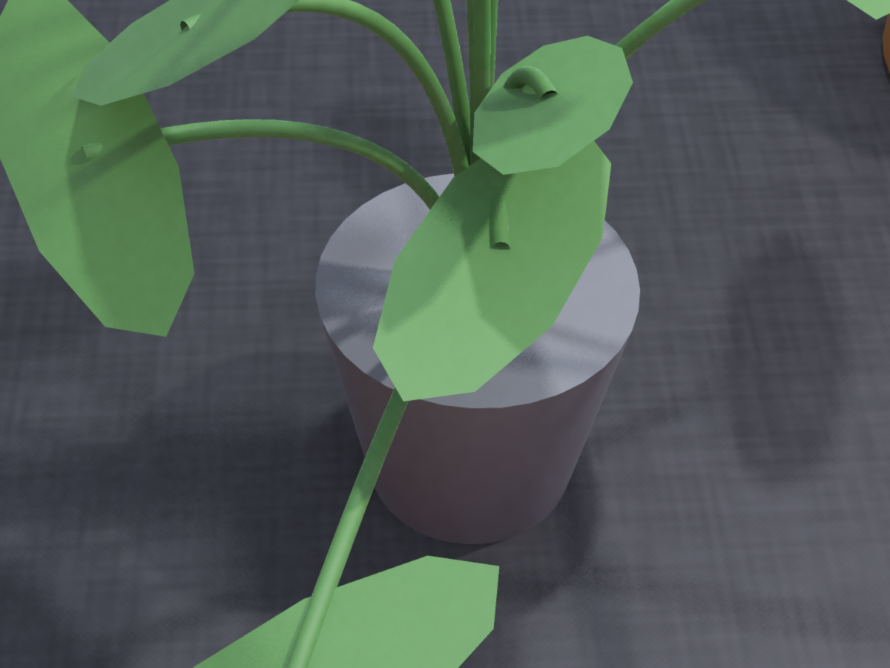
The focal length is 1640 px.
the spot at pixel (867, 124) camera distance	606 mm
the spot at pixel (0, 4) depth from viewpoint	646 mm
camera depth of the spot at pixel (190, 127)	360 mm
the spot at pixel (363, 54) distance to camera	629 mm
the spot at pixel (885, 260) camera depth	560 mm
